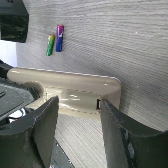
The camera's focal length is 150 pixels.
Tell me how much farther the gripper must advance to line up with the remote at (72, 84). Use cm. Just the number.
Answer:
1.6
